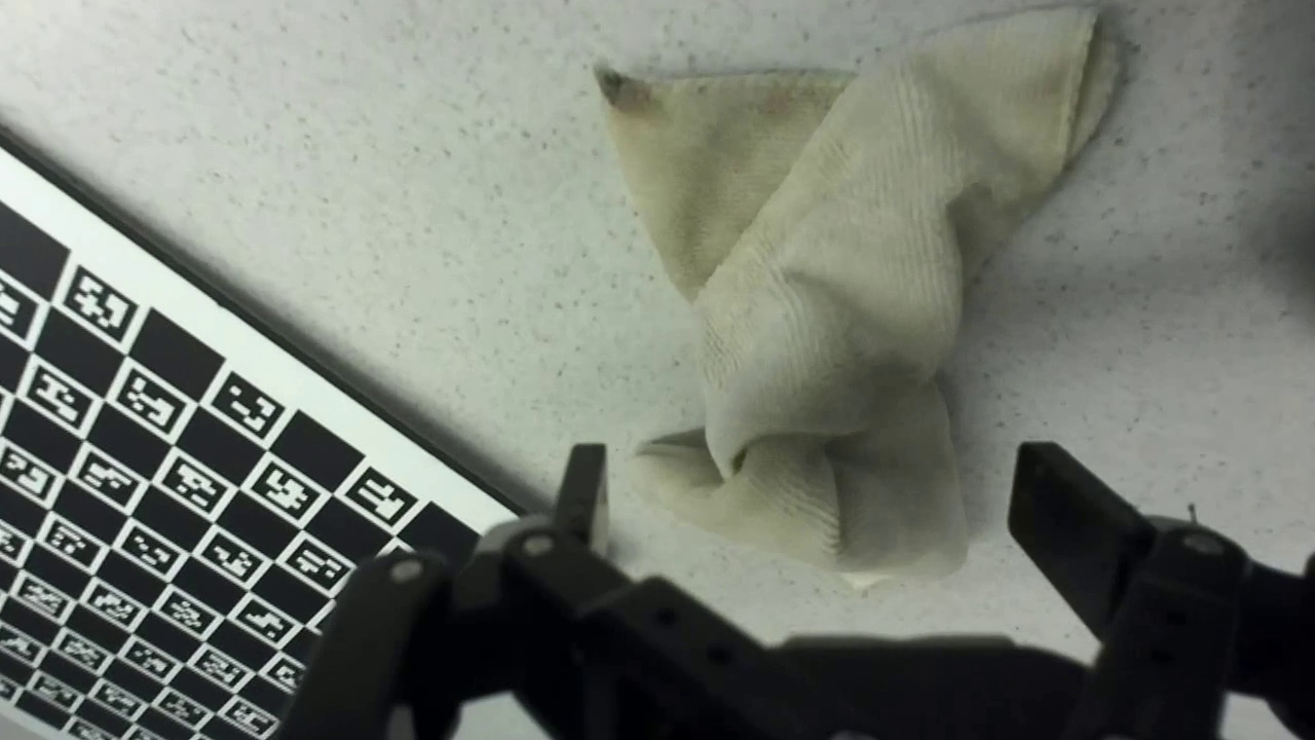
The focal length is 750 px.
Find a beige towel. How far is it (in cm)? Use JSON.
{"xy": [842, 299], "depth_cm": 20.1}
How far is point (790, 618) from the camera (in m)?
0.340
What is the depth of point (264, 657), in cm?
38.2
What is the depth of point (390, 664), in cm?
9.0
